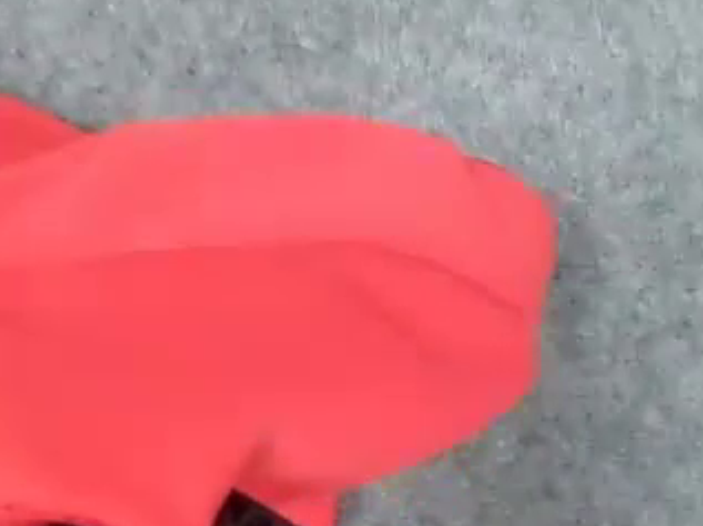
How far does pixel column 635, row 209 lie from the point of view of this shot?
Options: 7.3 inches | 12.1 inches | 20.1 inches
12.1 inches

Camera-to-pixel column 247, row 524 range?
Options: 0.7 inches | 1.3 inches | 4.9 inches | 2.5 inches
4.9 inches

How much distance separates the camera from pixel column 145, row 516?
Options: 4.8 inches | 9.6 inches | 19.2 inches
4.8 inches

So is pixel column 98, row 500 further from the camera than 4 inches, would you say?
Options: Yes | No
Yes

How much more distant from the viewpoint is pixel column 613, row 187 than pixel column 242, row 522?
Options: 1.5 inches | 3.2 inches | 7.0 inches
7.0 inches

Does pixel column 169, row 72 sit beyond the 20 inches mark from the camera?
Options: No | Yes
No

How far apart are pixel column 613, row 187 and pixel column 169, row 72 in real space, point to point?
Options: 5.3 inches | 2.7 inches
5.3 inches

